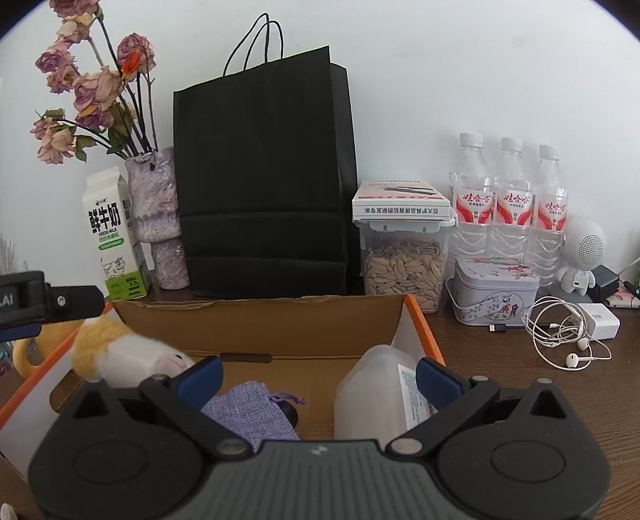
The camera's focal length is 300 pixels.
How far is pixel (x=245, y=170) from me, looking through this camera (centimetres)? Answer: About 35.2 cm.
How far is pixel (x=305, y=373) from me, looking through this camera (centimetres)? Answer: About 27.6 cm.
How far is pixel (x=195, y=333) from me, looking through this camera (centimetres)? Answer: About 29.3 cm.
